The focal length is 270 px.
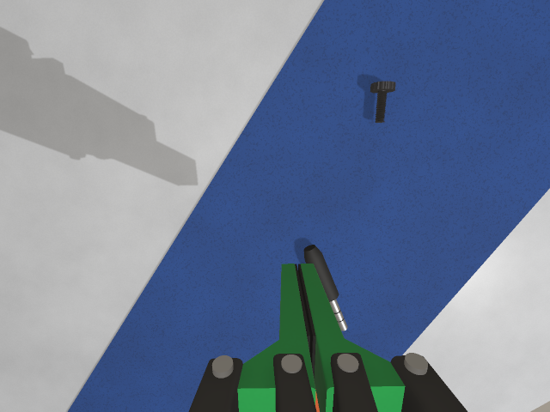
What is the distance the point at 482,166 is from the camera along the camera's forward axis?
186 mm

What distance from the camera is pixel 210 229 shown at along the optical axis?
19.1cm

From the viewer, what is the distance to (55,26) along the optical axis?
0.162m

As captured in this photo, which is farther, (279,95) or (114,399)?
(114,399)

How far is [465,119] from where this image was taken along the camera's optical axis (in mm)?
179

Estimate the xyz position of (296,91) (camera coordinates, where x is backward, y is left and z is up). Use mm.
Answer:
(-172, -14, 73)

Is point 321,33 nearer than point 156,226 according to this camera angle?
Yes

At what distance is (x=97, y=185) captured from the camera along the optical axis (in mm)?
183

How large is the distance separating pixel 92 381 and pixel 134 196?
15.8 cm

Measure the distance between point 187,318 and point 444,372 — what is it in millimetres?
215

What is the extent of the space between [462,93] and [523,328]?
19.4 centimetres

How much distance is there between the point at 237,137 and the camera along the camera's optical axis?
0.179 metres

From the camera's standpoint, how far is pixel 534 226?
19.9 cm

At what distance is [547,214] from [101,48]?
0.323m

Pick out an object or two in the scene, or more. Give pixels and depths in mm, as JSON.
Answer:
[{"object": "plug", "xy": [326, 280], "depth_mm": 188}, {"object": "bolt", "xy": [381, 97], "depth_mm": 166}]

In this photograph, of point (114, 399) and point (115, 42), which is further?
point (114, 399)

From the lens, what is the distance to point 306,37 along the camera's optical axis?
0.543 feet

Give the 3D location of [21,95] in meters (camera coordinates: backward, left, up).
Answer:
(-0.169, 0.159, 0.069)
